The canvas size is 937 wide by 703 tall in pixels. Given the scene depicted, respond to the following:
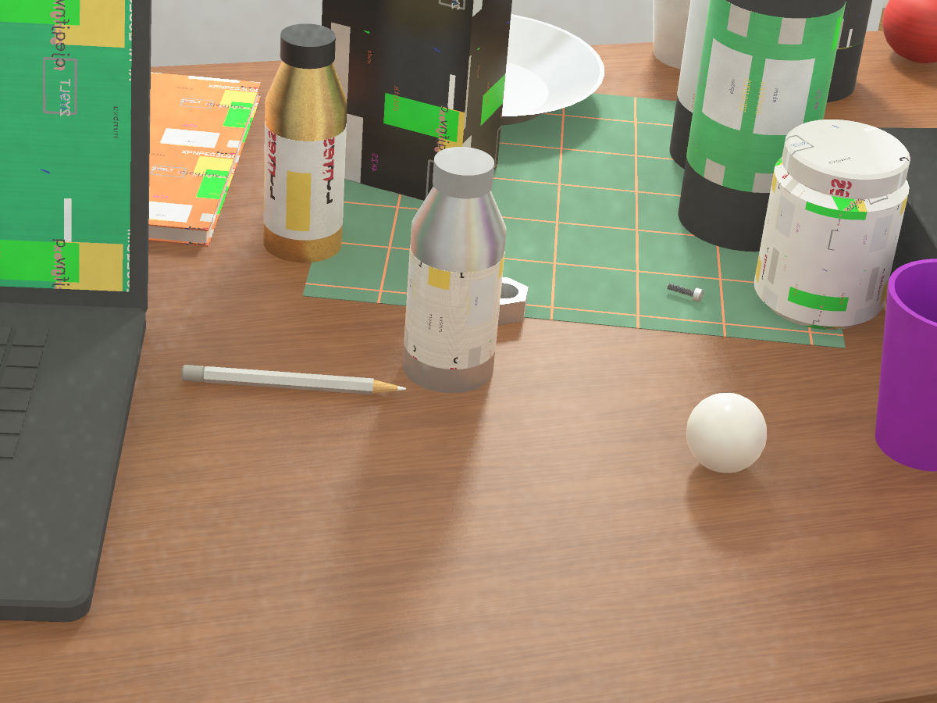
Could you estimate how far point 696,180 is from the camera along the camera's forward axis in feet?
3.718

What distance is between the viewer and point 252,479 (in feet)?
3.024

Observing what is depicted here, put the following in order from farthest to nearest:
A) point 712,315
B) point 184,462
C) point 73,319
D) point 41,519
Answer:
point 712,315, point 73,319, point 184,462, point 41,519

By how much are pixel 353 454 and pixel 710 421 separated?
0.578 feet

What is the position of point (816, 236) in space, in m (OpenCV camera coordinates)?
(0.189, -0.062, 1.035)

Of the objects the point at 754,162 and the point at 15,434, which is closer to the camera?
the point at 15,434

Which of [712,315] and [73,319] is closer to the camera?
[73,319]

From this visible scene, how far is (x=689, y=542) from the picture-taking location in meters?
0.905

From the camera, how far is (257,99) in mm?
1257

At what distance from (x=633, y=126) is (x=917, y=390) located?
38.4cm

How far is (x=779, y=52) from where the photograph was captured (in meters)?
1.066

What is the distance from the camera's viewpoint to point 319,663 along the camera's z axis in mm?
818

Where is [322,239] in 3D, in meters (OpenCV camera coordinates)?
(-0.083, -0.064, 1.087)

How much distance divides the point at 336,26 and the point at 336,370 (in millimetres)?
234

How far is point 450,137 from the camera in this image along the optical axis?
112.9cm

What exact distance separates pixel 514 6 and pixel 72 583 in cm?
102.0

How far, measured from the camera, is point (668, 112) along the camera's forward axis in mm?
1286
